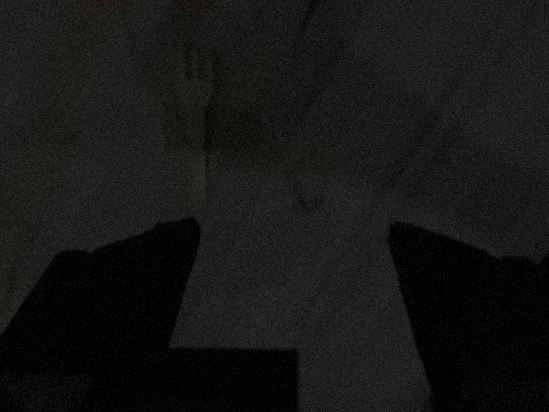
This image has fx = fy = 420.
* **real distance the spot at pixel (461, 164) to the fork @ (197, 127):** 0.202 meters
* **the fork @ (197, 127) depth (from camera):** 0.301 meters
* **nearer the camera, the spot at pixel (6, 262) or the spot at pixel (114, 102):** The spot at pixel (114, 102)
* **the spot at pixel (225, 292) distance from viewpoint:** 0.359 meters
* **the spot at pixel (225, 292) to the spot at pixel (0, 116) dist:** 0.212 meters
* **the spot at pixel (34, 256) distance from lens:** 0.343 meters
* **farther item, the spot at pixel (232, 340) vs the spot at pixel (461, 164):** The spot at pixel (232, 340)
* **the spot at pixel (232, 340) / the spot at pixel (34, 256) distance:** 0.178 meters
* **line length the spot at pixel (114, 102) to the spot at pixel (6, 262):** 0.164 meters
